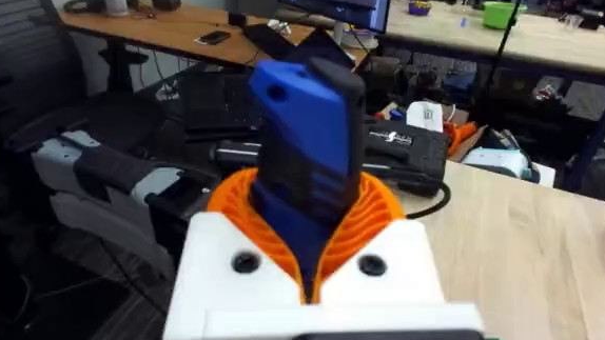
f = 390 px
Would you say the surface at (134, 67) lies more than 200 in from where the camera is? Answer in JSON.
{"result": false}
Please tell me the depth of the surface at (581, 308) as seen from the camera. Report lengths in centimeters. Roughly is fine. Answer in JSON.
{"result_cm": 59}
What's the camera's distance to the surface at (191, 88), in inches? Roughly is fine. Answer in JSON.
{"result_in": 41}
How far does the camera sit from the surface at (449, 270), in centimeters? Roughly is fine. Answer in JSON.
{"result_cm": 62}
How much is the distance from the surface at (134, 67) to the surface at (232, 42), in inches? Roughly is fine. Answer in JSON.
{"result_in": 48}
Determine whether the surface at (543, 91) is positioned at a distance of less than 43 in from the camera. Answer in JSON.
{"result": false}
